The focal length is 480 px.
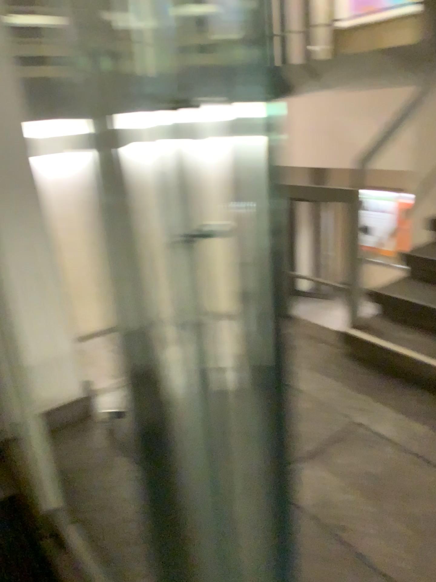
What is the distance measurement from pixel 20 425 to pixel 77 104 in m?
1.45

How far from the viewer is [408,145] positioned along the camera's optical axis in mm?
2551

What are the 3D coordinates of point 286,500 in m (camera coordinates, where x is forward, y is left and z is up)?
(1.86, -0.27, -0.84)

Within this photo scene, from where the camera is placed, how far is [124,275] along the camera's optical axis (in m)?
2.59

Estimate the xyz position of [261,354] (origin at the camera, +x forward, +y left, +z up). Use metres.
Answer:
(2.83, -0.26, -0.41)

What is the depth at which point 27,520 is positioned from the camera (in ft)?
5.96

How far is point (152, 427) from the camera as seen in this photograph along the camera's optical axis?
2.40 m

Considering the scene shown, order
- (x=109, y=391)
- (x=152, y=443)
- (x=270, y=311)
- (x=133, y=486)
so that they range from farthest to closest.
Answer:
(x=270, y=311)
(x=109, y=391)
(x=152, y=443)
(x=133, y=486)

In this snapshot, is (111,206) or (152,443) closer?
(152,443)

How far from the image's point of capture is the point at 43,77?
6.90ft

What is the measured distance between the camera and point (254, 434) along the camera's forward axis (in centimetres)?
231

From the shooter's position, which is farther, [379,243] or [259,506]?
[379,243]

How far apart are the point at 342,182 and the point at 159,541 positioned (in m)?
2.06

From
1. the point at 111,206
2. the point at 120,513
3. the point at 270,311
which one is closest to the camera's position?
the point at 120,513

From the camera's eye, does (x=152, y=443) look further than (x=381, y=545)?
Yes

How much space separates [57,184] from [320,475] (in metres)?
1.75

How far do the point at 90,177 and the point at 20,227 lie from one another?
0.43m

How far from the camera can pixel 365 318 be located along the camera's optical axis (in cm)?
278

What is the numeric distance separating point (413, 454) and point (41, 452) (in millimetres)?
1498

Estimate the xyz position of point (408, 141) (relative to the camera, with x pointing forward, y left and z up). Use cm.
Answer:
(255, -102, 77)

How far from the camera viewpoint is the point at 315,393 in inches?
98.0

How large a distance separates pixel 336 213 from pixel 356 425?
4.02 feet

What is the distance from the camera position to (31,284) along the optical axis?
2.28 meters
